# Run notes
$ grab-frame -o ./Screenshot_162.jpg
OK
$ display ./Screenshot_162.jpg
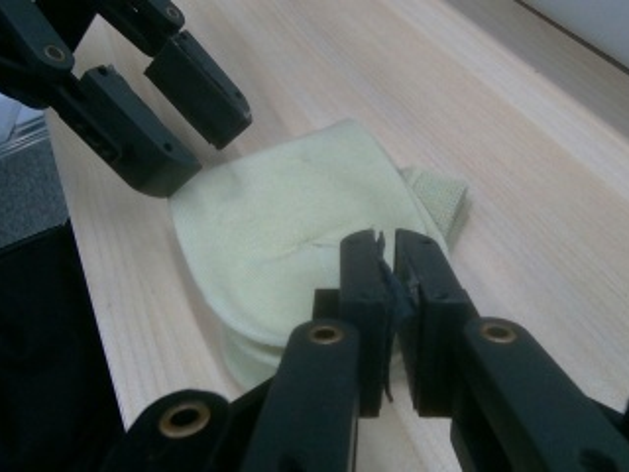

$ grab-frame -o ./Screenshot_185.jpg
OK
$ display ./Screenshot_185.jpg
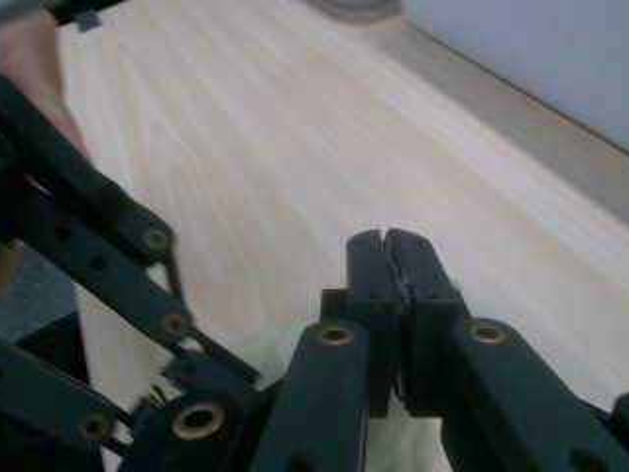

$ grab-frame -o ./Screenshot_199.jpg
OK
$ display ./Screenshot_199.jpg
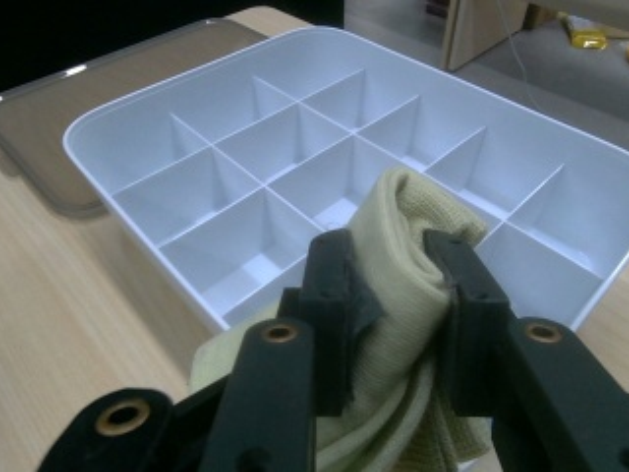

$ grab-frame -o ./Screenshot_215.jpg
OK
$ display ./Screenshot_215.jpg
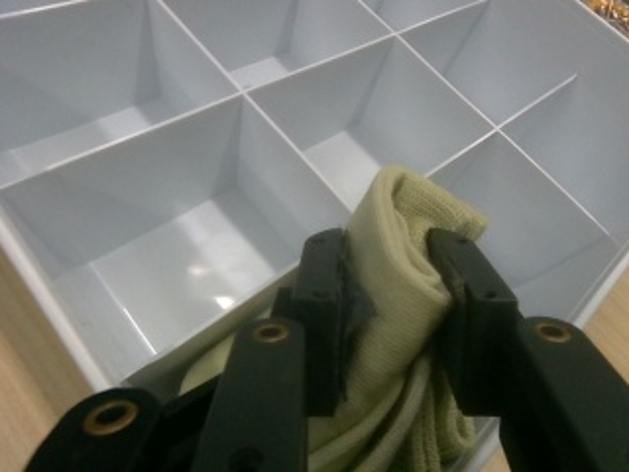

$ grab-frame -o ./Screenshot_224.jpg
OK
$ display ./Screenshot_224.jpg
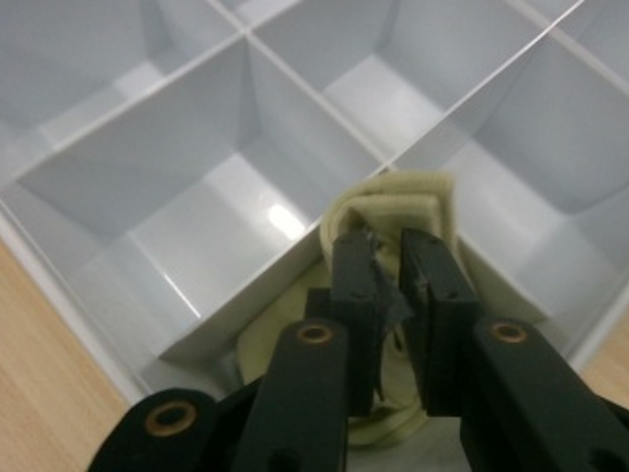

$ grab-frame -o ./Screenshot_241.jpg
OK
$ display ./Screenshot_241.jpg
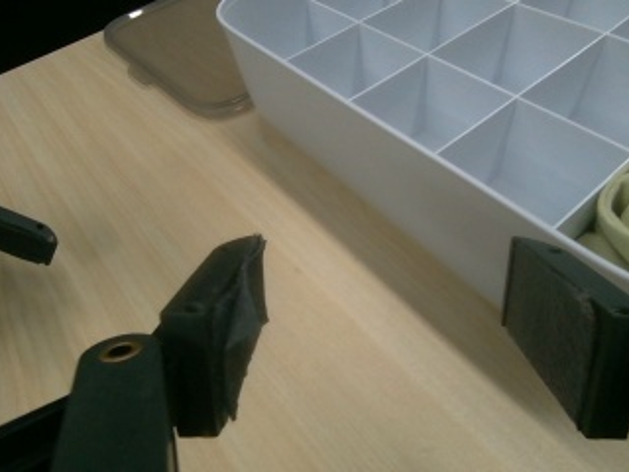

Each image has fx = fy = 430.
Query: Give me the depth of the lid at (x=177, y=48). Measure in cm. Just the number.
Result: 40.5
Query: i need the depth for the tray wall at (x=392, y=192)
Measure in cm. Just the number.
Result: 20.7
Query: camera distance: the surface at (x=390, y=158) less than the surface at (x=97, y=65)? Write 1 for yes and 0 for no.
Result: 1
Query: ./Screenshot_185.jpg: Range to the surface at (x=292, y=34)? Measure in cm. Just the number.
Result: 32.0
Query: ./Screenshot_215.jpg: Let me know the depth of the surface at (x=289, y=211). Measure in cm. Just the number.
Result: 16.6
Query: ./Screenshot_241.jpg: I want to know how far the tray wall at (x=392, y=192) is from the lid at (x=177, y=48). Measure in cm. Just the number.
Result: 29.8
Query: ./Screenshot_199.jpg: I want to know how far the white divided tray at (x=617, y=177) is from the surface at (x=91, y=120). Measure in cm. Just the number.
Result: 34.0
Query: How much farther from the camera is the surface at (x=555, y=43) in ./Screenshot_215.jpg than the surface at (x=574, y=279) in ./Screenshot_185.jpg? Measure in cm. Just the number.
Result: 4.6
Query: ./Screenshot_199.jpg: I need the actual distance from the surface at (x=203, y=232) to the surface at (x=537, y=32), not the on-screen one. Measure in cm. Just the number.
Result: 249.9
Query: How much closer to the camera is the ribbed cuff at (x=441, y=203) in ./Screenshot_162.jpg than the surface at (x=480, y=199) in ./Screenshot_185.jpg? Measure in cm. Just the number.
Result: 3.3
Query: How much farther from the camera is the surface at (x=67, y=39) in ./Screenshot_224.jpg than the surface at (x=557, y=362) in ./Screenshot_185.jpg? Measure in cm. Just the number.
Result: 2.2
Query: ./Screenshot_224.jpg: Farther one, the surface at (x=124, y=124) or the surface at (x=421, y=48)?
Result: surface at (x=421, y=48)
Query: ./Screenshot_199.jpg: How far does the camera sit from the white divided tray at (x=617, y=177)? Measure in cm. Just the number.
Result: 24.5
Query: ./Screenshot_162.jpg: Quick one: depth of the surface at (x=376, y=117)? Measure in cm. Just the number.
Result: 19.4
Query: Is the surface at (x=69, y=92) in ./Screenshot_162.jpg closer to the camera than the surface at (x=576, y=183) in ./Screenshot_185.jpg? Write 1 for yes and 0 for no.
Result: 1
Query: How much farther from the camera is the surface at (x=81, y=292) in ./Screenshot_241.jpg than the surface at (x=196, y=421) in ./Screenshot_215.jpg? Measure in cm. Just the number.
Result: 19.0
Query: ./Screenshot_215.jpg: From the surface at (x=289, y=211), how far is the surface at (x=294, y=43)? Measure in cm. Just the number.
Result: 11.8
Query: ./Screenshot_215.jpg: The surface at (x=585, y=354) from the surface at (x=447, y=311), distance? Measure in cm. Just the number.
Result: 2.4
